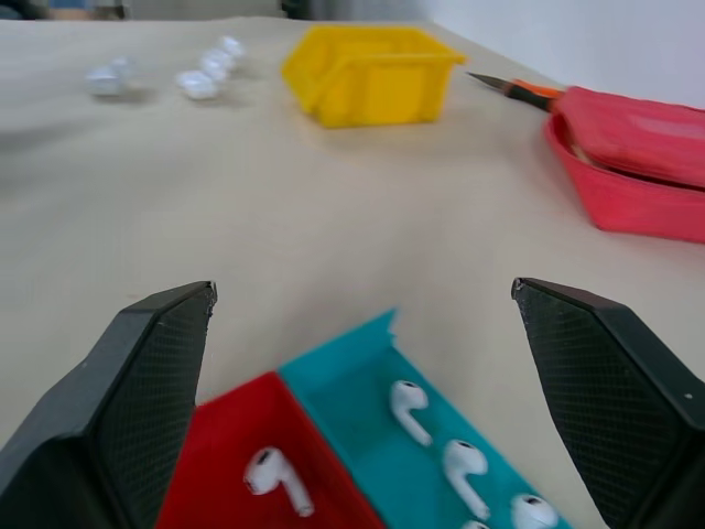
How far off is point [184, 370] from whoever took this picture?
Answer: 8.2 cm
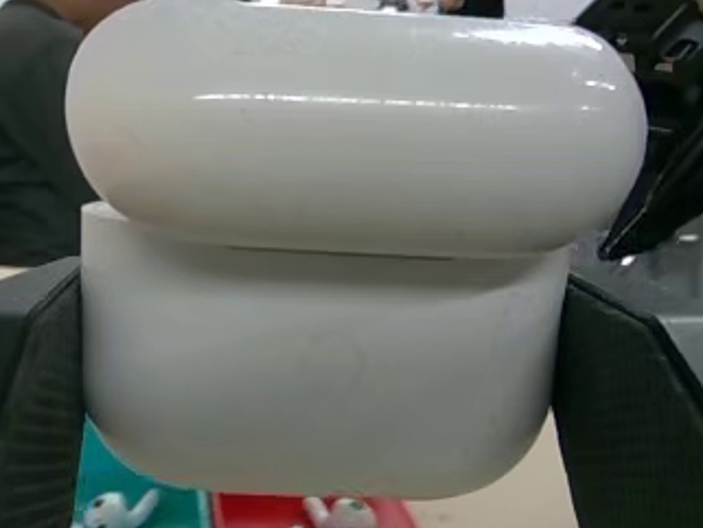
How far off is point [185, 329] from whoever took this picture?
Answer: 8.7 cm
